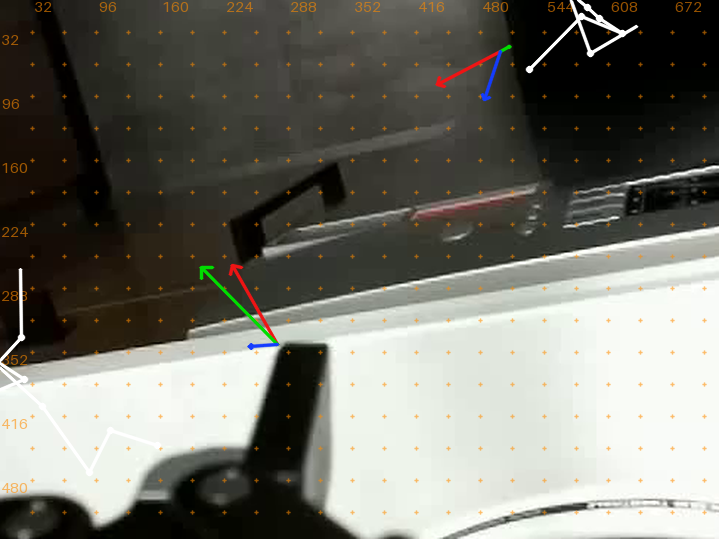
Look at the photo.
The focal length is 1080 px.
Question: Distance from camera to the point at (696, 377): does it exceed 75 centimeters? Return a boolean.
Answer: False

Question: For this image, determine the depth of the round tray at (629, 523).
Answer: About 46.2 centimeters.

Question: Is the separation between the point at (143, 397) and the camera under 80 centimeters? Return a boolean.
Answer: True

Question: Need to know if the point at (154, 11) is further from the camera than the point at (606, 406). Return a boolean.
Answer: True

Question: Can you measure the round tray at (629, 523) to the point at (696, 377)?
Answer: About 7.0 centimeters.

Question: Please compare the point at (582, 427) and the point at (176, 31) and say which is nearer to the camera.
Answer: The point at (582, 427).

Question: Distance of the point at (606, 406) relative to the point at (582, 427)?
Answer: About 1.5 centimeters.

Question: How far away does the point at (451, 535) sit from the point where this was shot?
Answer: About 50.3 centimeters.

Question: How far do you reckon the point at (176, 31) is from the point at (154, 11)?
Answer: About 4.7 centimeters.

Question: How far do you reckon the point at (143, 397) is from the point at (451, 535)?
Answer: About 16.3 centimeters.

